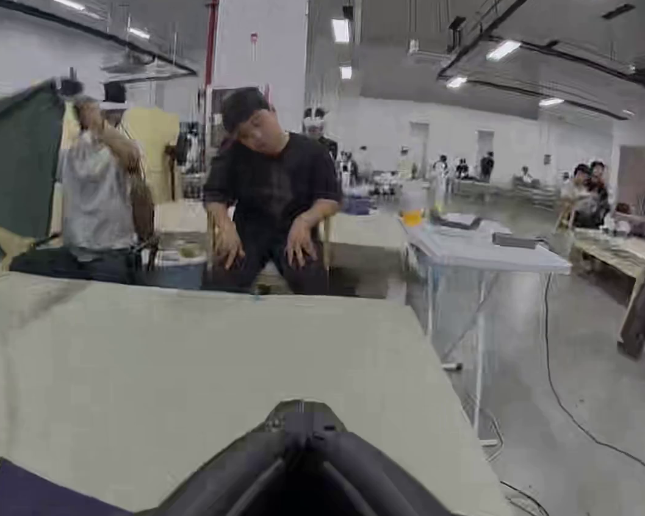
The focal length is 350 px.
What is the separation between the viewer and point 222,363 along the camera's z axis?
2.341 feet

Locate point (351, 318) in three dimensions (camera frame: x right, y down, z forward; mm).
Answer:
(82, 168, 960)

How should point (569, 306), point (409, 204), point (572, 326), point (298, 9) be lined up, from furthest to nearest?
1. point (298, 9)
2. point (569, 306)
3. point (572, 326)
4. point (409, 204)

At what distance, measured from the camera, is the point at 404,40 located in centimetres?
778.4

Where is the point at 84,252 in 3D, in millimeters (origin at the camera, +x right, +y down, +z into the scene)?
(-1043, -22, 1291)

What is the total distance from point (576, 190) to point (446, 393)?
4.306 metres

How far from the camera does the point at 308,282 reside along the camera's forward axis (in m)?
1.321

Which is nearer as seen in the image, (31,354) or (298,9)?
(31,354)

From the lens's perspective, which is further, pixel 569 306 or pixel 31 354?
pixel 569 306

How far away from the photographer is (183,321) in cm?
88.0

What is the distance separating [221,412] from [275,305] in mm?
461

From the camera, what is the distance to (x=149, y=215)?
1.557m

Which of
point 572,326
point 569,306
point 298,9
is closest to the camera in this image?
point 572,326

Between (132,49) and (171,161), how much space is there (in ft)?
20.361

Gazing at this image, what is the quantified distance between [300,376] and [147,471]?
365 millimetres

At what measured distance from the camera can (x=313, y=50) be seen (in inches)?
315.18

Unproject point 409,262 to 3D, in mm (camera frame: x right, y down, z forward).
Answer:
(462, 24, 1805)

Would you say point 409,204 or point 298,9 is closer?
point 409,204

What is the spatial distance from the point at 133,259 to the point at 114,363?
2.337 feet

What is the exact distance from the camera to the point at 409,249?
1.812m

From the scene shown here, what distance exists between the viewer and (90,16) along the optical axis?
5874mm

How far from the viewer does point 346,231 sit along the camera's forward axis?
6.814 ft

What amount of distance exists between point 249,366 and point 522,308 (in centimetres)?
223.7
